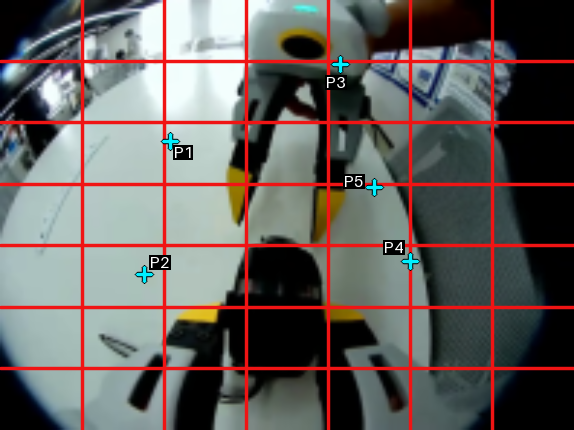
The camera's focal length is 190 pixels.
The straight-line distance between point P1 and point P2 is 21.7 centimeters.
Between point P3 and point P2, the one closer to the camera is point P3.
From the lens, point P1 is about 25.3 centimeters away.
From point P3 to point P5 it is 19.7 centimeters.
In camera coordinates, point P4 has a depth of 18.2 centimeters.
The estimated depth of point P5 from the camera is 24.1 centimeters.
